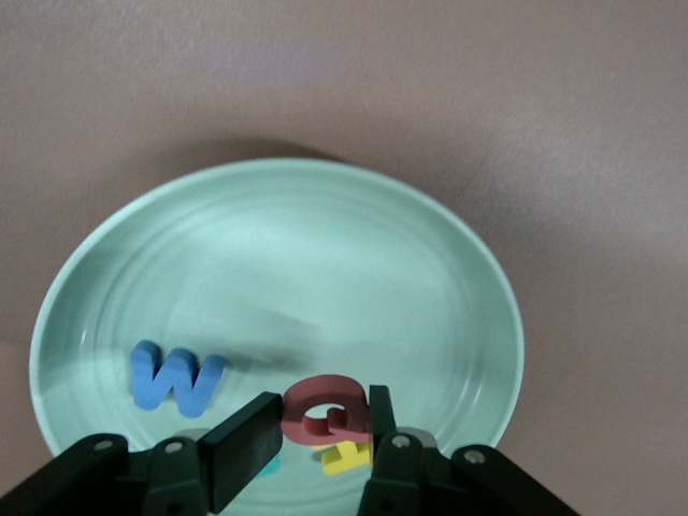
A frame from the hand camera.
Input: Compute the depth of the point at column 647, row 425 in camera coordinates. Reply in plain English.
Output: The depth at the point at column 647, row 425 is 0.252 m.
Input: Identify the one closer to the camera: the point at column 142, row 442 or the point at column 92, row 326. Reply in plain English.
Output: In the comparison between the point at column 142, row 442 and the point at column 92, row 326, the closer to the camera is the point at column 92, row 326.
Input: Measure how far the point at column 647, row 425 and the point at column 671, row 26 are from each other. Reply in plain English.
Output: The vector from the point at column 647, row 425 to the point at column 671, row 26 has a length of 0.218 m.
Input: What's the distance from my viewpoint to the point at column 20, row 488? Reply in plain English.
Output: Measured from the camera, the point at column 20, row 488 is 0.094 m away.
Input: Of the point at column 32, row 210 and the point at column 564, row 483, which one is farther from the camera? Reply in plain English.
Output: Of the pair the point at column 564, row 483 and the point at column 32, row 210, the one farther out is the point at column 564, row 483.
Input: Could you work out the distance between the point at column 142, row 442 and the point at column 20, row 488? Reply in plain English.
Output: distance from the point at column 142, row 442 to the point at column 20, row 488 is roughly 0.108 m
Input: I need to know: is the point at column 671, row 26 over 0.1 m from the camera?
Output: yes
